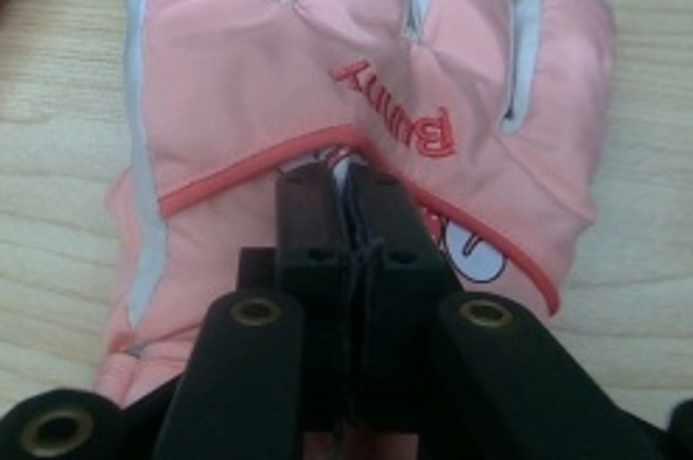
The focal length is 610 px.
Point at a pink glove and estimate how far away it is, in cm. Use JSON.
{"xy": [329, 43], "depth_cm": 11.3}
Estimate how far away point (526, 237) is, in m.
0.11
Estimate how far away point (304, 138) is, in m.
0.11
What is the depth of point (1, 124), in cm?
16.4
